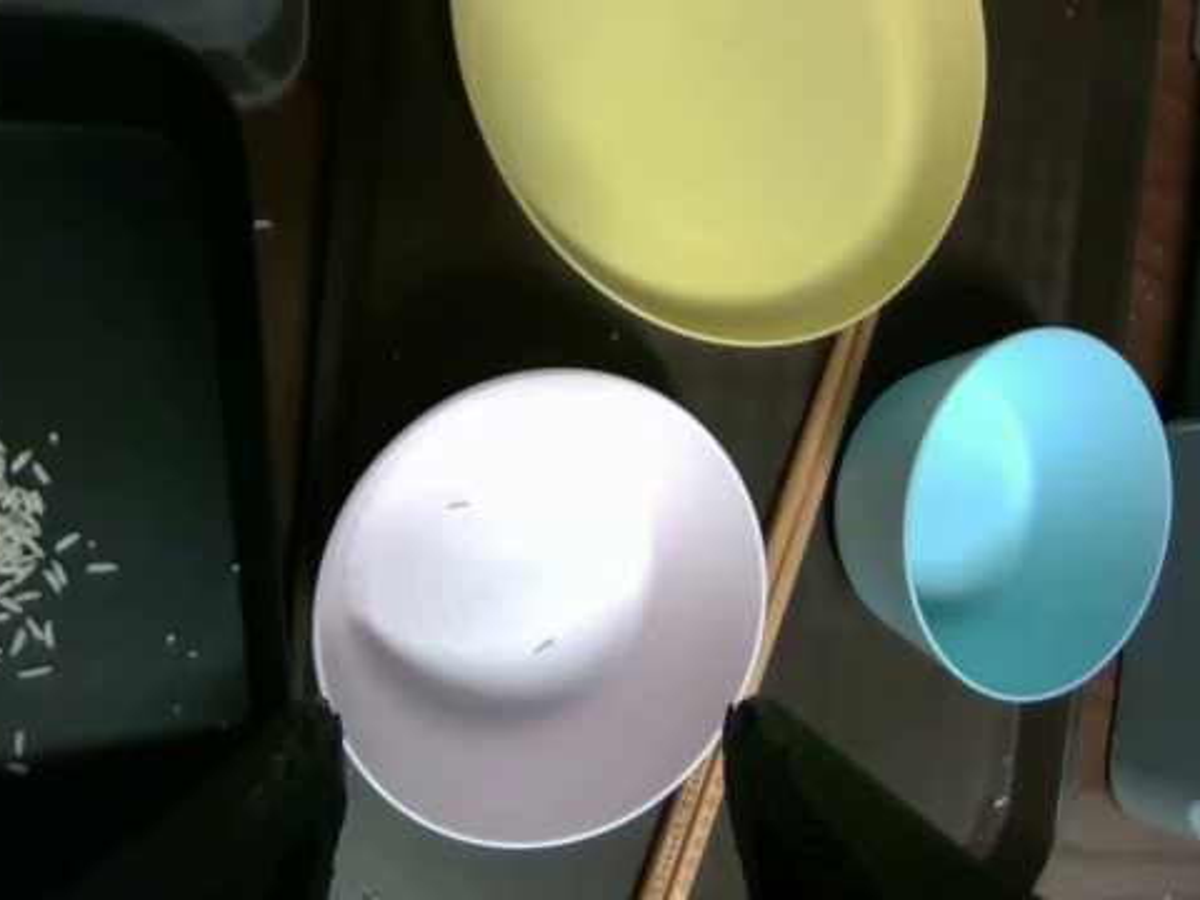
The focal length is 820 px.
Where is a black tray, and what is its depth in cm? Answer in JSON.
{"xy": [41, 211], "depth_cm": 19.6}
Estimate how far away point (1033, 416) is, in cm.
28.9
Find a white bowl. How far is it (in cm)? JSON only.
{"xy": [541, 583], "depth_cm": 24.6}
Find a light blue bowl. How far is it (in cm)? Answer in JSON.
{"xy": [1003, 496], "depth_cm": 30.4}
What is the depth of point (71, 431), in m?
0.20
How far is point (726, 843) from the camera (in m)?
0.28
